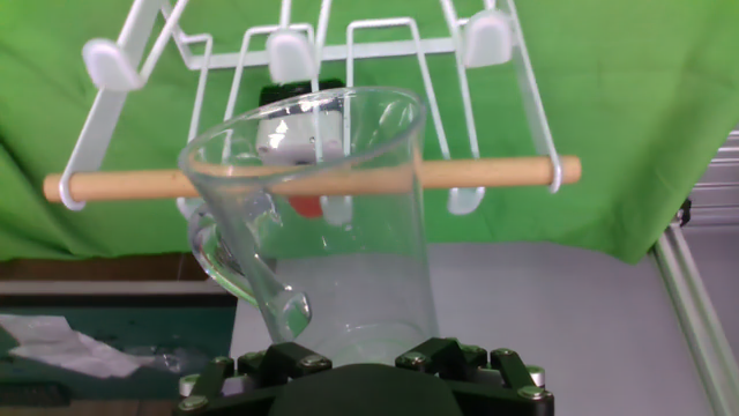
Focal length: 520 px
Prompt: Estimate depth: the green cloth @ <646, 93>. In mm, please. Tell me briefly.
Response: About 439 mm from the camera.

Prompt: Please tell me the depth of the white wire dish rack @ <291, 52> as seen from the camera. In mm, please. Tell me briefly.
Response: That's 217 mm.

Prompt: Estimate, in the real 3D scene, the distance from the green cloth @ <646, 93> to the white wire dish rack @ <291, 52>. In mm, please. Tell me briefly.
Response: Estimated: 345 mm.

